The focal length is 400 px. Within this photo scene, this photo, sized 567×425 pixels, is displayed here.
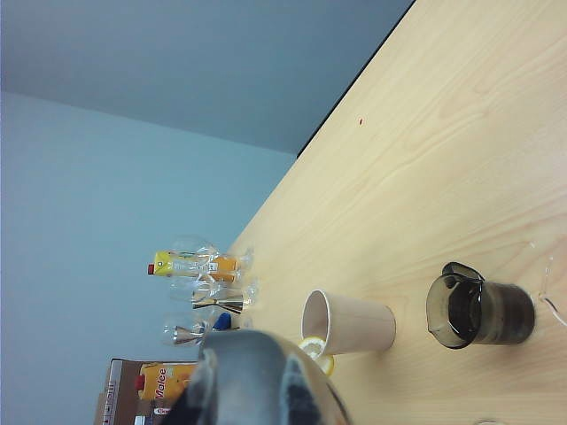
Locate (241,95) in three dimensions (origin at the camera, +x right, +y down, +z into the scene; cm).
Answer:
(-25.9, -63.8, 221.6)

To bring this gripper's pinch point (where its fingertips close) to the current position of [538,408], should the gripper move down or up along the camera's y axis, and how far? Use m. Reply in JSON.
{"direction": "down", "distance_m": 0.113}

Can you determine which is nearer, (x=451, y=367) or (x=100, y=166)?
(x=451, y=367)

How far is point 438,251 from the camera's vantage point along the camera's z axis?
430mm

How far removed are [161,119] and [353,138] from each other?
1963 mm

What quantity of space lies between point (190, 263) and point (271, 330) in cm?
33.6

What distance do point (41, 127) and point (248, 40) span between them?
118.5 centimetres

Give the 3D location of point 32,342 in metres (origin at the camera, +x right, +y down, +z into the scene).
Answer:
(-1.094, 0.560, 1.725)

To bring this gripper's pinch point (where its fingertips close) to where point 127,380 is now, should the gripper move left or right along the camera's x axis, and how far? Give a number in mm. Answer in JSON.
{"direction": "left", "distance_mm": 422}

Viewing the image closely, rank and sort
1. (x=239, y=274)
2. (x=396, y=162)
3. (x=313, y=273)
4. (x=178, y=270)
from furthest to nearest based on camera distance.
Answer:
(x=239, y=274) > (x=178, y=270) > (x=313, y=273) > (x=396, y=162)

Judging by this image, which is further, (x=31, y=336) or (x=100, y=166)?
(x=100, y=166)

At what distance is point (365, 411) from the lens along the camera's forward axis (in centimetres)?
50.8

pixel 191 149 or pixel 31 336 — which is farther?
pixel 191 149

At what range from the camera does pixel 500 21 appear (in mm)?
399

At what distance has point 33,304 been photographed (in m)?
1.785

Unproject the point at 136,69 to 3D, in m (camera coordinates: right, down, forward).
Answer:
(-0.753, -0.705, 2.011)

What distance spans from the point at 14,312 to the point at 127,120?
115.7 centimetres

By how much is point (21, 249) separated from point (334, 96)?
1.748m

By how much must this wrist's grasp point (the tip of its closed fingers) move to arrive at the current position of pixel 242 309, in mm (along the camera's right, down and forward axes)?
(-116, 229, 995)

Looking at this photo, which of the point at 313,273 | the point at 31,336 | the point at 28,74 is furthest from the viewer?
the point at 28,74

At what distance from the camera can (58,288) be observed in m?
1.849

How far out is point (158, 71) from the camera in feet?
6.666

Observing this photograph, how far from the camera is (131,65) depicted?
1.992 m

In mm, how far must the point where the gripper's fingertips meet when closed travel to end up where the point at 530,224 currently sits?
320

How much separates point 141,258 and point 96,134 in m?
0.757

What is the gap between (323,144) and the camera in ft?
2.467

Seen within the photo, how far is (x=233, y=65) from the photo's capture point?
2.025 metres
